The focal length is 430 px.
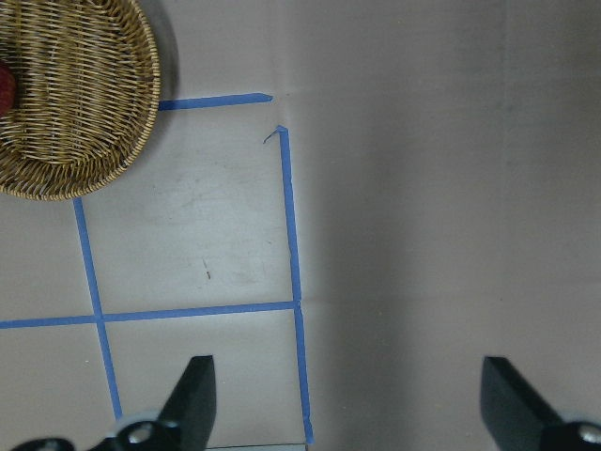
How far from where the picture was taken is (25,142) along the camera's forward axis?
0.462 metres

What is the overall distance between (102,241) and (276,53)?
0.932 ft

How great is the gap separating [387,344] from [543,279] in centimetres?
19.6

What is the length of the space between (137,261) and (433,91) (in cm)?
37.7

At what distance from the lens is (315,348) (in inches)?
20.49

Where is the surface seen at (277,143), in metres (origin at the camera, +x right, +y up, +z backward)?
(-0.029, 0.088, -0.470)

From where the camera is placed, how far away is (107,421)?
1.773ft

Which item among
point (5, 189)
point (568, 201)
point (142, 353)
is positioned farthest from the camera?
point (142, 353)

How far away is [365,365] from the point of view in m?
0.525

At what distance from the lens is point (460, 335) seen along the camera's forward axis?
0.517 m

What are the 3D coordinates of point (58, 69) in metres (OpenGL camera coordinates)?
(-0.253, 0.159, -0.445)

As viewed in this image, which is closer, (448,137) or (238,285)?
(448,137)

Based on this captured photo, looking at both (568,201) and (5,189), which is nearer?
(5,189)

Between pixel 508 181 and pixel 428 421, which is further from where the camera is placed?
pixel 428 421

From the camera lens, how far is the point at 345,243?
494 millimetres

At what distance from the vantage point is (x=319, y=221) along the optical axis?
19.22 inches

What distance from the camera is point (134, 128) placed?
45.0 centimetres

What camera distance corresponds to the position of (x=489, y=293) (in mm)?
507

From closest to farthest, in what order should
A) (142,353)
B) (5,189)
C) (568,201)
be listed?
1. (5,189)
2. (568,201)
3. (142,353)

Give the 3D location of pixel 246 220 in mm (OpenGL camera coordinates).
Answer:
(-65, 5, -487)

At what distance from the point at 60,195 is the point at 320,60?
305mm

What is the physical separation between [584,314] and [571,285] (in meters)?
0.042

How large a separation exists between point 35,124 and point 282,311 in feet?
1.102
